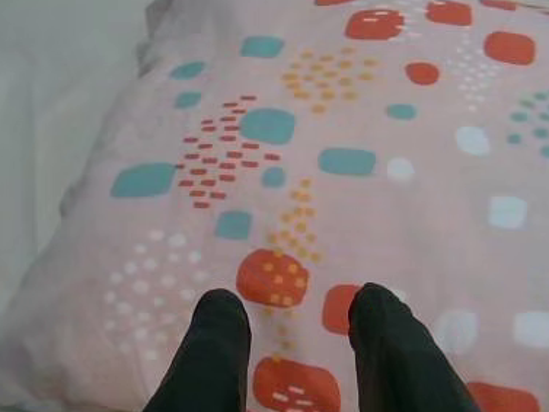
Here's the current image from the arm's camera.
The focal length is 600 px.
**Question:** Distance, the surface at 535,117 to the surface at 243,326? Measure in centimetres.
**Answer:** approximately 26.6 cm

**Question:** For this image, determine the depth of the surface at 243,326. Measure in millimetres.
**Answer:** approximately 104 mm

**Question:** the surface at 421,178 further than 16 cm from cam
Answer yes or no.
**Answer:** yes

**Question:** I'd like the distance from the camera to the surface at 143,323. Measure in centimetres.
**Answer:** approximately 30.5 cm

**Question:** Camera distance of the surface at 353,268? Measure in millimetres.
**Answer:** approximately 288 mm

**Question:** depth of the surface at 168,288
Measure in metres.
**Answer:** approximately 0.305 m

